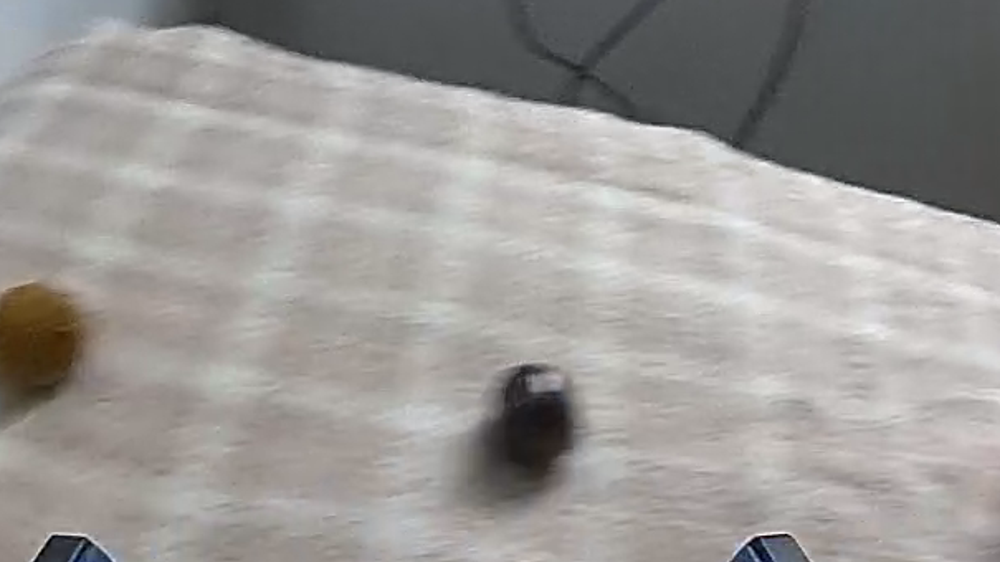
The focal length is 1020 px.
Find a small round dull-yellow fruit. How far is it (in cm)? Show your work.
Location: (33, 336)
Endpoints: (35, 281), (35, 392)
Apparent size = 392 - 281 = 111 px
True size: about 2.7 cm
Distance from the camera = focal length * true size / apparent size = 1020 * 2.7 / 111 = 24.8 cm
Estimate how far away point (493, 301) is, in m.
0.295
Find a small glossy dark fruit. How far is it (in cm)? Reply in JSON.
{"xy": [531, 412], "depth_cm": 24.5}
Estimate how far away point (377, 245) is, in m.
0.305
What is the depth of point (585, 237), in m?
0.326
